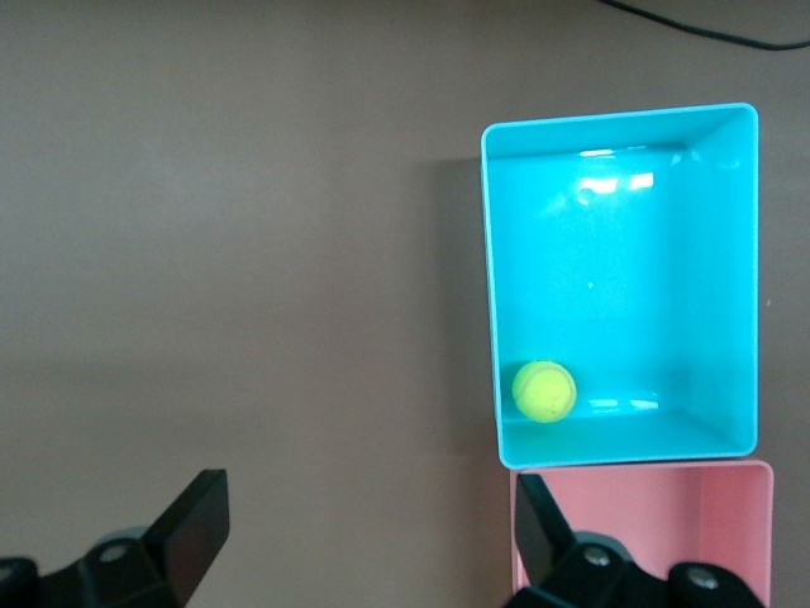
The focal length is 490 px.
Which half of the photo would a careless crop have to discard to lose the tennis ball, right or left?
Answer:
right
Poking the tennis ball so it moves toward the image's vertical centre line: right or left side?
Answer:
right
